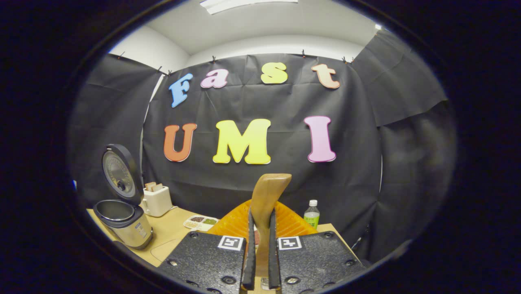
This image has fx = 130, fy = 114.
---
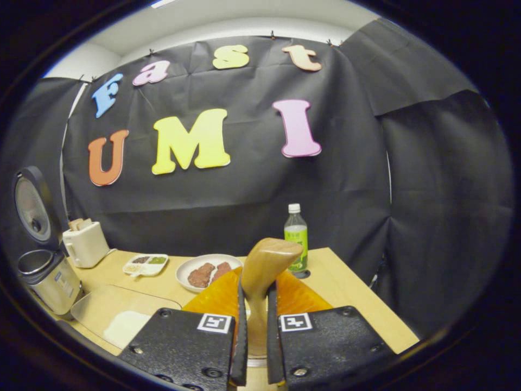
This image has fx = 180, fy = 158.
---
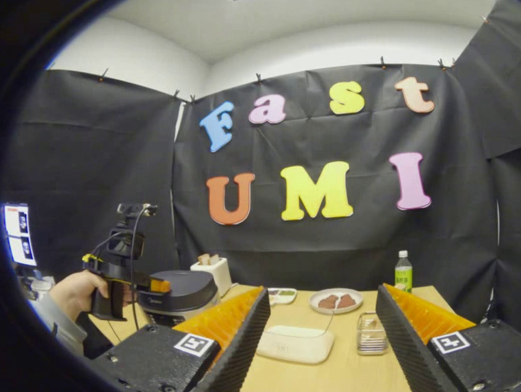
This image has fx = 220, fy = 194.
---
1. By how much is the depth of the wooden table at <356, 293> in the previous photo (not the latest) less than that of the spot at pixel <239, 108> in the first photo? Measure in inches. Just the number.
20.4
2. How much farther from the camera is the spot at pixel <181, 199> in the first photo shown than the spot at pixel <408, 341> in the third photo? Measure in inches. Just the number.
26.8
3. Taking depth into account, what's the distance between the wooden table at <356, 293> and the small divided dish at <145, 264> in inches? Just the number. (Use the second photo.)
25.3
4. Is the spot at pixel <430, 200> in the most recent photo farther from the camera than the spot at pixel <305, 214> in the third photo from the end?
Yep
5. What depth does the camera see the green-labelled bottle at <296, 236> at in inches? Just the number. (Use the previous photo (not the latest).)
16.7
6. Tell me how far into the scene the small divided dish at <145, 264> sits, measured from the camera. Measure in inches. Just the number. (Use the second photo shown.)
18.6
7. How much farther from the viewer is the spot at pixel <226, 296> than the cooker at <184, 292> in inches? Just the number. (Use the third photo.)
16.2
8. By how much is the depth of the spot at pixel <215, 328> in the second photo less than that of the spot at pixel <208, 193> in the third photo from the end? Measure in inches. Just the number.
26.8
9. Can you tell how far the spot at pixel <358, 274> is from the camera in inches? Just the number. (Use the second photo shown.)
29.2
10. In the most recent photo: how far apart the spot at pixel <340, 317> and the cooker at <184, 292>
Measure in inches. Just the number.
18.8
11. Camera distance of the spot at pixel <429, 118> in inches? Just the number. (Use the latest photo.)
31.2
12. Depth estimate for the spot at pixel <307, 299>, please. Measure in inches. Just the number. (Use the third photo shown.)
29.8
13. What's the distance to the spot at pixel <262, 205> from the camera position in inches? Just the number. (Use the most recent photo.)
45.0
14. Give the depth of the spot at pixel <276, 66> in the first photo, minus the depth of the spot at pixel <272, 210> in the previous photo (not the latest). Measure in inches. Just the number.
4.7
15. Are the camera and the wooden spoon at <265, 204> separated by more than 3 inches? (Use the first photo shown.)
Yep
